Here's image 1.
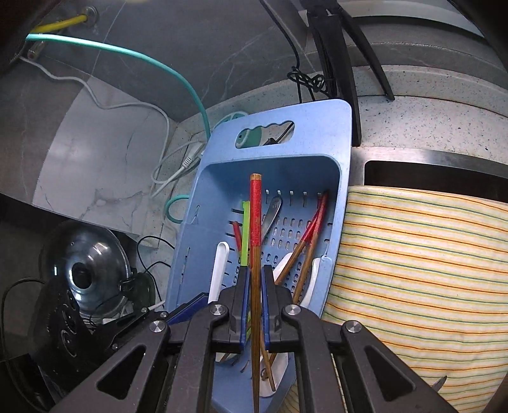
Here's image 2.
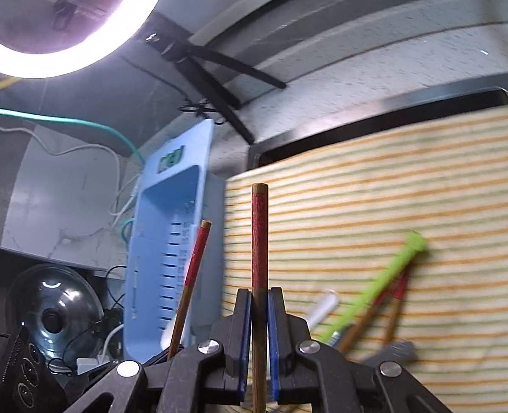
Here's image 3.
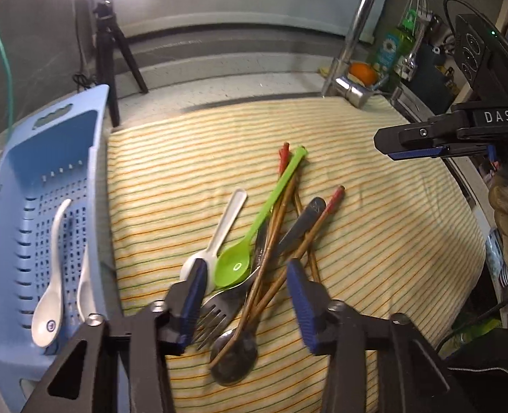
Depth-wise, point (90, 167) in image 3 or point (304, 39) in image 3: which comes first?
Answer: point (90, 167) in image 3
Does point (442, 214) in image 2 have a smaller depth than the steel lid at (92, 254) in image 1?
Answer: yes
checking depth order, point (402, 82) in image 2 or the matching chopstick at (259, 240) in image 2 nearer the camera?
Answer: matching chopstick at (259, 240) in image 2
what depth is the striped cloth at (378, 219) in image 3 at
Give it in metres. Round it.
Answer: 0.22
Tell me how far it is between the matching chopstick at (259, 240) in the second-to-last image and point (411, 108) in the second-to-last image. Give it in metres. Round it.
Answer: 0.23
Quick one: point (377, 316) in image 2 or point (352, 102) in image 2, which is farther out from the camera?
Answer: point (352, 102) in image 2
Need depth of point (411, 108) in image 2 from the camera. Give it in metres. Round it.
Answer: 0.22
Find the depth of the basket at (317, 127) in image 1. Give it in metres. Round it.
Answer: 0.15
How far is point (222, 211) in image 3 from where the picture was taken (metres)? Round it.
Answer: 0.20
